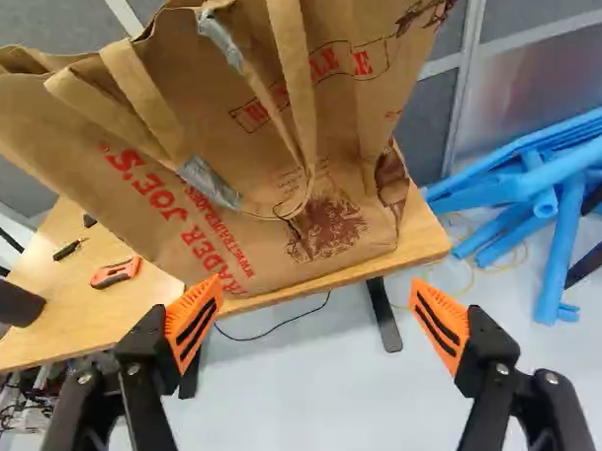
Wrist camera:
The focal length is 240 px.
### Need the closer of the wooden table at pixel (x=78, y=329) and the bag at pixel (x=337, y=177) to the camera. Reply in plain English.
Looking at the wooden table at pixel (x=78, y=329) and the bag at pixel (x=337, y=177), what sits nearer the lens is the bag.

### how much deeper in the frame is pixel (x=301, y=331) than pixel (x=202, y=78)
Give it in inches. Reply in plain English.
Taking pixel (x=202, y=78) as the reference, pixel (x=301, y=331) is farther away by 32.4 inches.

### How far off is pixel (x=242, y=47) from whoever took this picture? Give it in inches. Reply in plain English.
The camera is separated from pixel (x=242, y=47) by 7.0 inches.

### From the camera, how far is pixel (x=491, y=191)? Give it in inches. Reply in plain English.
Pixel (x=491, y=191) lies at roughly 28.2 inches from the camera.

### Which is more close to camera, pixel (x=487, y=38) or pixel (x=130, y=224)? Reply in plain English.
Comparing how far pixel (x=487, y=38) and pixel (x=130, y=224) are from the camera, the nearer is pixel (x=130, y=224).

